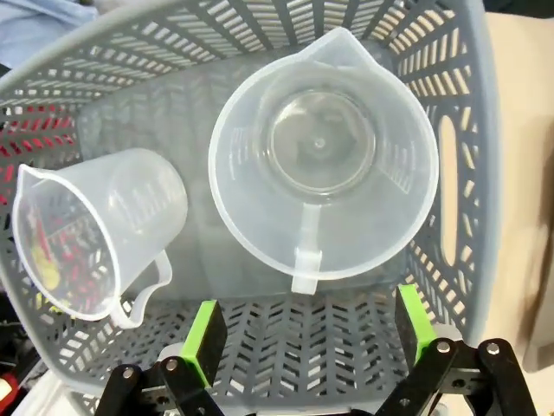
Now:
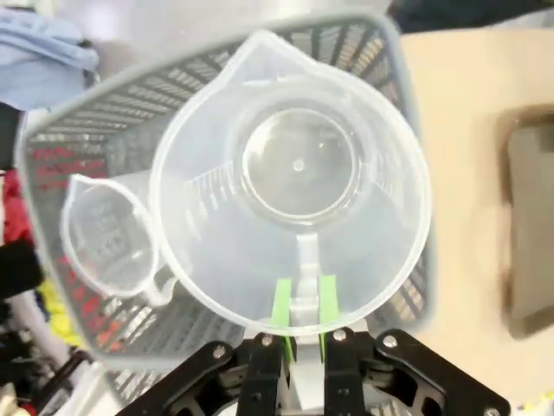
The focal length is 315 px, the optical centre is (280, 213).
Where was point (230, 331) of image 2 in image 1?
hidden
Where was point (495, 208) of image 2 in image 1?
[532, 228]
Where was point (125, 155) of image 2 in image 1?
[99, 129]
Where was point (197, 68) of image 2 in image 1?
[181, 21]
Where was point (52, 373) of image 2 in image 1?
hidden
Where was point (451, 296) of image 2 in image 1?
hidden
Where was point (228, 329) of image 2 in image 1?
hidden
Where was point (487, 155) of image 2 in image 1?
[534, 166]
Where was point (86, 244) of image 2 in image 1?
[38, 246]
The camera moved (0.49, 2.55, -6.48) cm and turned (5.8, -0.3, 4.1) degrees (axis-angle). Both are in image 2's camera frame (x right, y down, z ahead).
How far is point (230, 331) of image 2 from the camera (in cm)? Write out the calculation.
In image 1: hidden, so can't triangulate
Estimated depth ≈ 26.0 cm
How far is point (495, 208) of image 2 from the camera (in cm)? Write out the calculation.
In image 1: (532, 228)
Lens distortion: too large to triangulate
Estimated depth ≈ 29.5 cm
